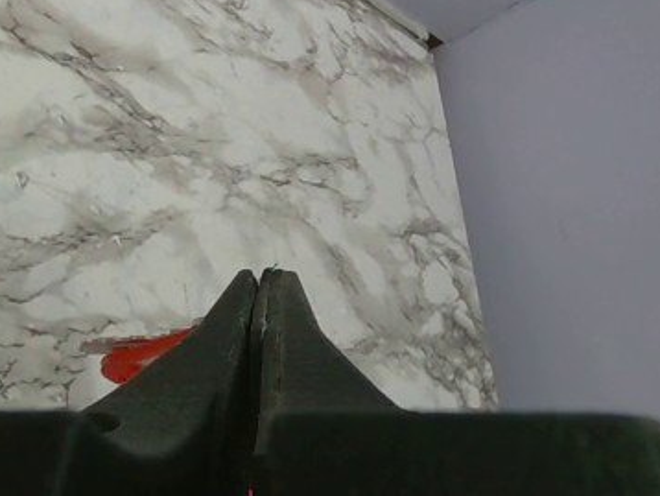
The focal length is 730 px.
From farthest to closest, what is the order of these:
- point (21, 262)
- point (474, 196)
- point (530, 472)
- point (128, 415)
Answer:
point (474, 196) > point (21, 262) > point (128, 415) > point (530, 472)

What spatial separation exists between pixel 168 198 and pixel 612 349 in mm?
430

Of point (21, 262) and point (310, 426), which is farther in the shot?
point (21, 262)

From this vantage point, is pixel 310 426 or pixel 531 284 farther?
pixel 531 284

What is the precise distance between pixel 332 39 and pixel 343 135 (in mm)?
96

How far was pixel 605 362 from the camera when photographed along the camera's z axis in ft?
2.133

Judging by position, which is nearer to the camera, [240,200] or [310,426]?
[310,426]

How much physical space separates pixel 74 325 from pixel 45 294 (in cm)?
2.0

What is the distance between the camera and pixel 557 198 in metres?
0.708

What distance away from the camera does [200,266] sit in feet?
1.367

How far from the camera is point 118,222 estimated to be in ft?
1.241

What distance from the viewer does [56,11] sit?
1.260ft

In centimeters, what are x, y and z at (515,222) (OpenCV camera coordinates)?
(18.4, -2.7, 73.1)

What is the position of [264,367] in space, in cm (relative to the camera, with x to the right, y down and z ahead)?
(-0.8, 1.5, 9.4)

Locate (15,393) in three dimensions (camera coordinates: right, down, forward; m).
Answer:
(-0.135, 0.063, 0.309)

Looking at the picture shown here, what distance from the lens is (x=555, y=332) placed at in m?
0.684

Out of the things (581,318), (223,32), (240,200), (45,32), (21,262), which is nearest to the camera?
(21,262)

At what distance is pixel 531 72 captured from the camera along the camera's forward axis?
0.753 m

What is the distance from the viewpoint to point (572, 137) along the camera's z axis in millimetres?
711

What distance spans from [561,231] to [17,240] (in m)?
0.520

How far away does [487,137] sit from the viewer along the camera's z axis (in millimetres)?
771

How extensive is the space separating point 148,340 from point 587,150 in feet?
1.624

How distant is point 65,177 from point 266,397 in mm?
307
